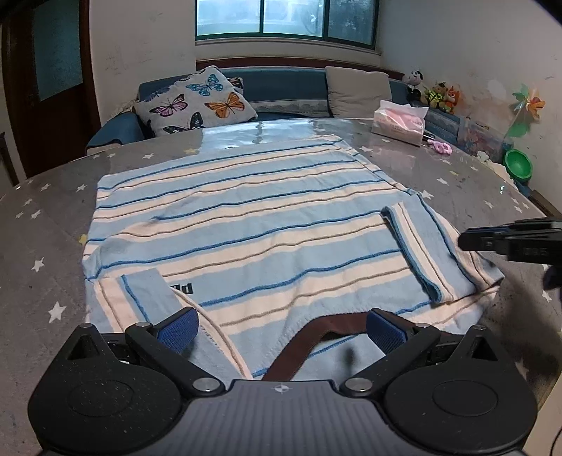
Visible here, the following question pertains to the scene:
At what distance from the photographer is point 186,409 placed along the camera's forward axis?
0.051 meters

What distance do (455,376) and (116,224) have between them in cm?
31.9

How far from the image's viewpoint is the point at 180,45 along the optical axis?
1318 millimetres

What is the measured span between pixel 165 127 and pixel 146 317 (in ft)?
4.469

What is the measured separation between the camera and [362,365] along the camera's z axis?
157mm

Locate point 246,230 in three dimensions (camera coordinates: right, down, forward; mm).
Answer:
(-36, -18, 263)

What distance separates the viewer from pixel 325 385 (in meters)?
0.062

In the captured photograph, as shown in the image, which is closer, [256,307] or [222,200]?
[256,307]

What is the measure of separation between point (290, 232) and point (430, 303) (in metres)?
0.150

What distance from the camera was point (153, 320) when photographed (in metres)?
0.164

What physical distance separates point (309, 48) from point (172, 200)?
260.6 centimetres

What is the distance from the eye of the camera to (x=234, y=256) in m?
0.234

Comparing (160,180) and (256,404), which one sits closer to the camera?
(256,404)

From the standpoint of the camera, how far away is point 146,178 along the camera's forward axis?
1.114ft

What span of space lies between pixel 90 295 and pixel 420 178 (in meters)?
0.470

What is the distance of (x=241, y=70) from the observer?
1493 millimetres

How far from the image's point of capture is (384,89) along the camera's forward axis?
1.722m

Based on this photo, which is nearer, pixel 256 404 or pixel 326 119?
pixel 256 404

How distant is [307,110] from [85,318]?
6.551ft

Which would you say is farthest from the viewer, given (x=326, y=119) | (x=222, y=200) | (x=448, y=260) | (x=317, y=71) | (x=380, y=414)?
(x=317, y=71)

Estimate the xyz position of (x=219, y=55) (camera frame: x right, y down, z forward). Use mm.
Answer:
(-557, -1719, 1810)

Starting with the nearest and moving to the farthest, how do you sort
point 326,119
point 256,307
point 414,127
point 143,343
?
point 143,343 < point 256,307 < point 414,127 < point 326,119

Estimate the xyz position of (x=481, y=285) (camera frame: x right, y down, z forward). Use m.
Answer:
(0.198, 0.037, 0.201)
